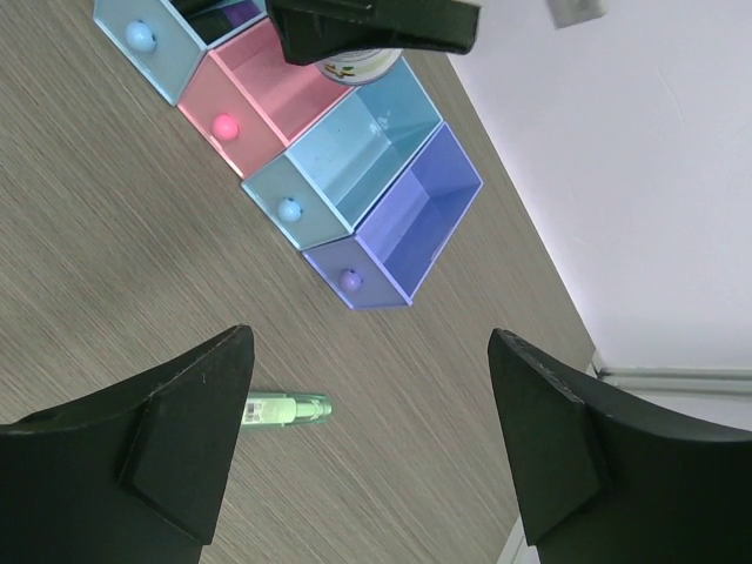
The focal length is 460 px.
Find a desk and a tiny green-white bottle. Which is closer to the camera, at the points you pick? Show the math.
Desk: pixel (118, 235), depth ≈ 30.7 cm
Tiny green-white bottle: pixel (288, 410), depth ≈ 35.5 cm
Compare the depths: 30.7 < 35.5
Closer: desk
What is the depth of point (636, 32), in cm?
45.0
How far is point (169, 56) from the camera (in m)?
0.302
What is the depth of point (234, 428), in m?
0.130
